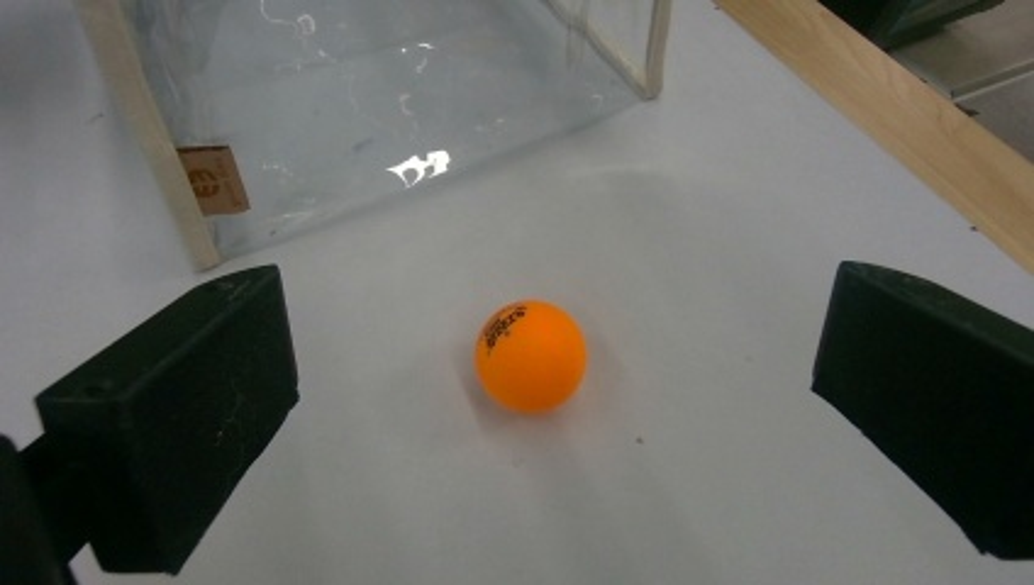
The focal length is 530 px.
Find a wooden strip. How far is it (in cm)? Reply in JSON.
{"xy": [881, 110], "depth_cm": 32.2}
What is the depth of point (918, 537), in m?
0.18
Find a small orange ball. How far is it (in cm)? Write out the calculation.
Pixel: (530, 359)
Edge pixels: (474, 357), (586, 357)
Apparent span = 586 - 474 = 112 px
Actual span: about 3.9 cm
Depth = focal length * actual span / apparent span = 530 * 3.9 / 112 = 18.5 cm
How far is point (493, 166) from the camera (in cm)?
26.5
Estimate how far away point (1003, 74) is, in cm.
135.6
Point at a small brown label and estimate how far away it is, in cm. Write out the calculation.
Pixel: (210, 184)
Edge pixels: (192, 187), (238, 170)
Apparent span = sqrt((238 - 192)^2 + (187 - 170)^2) = 49 px
Actual span: about 1.9 cm
Depth = focal length * actual span / apparent span = 530 * 1.9 / 49 = 20.6 cm
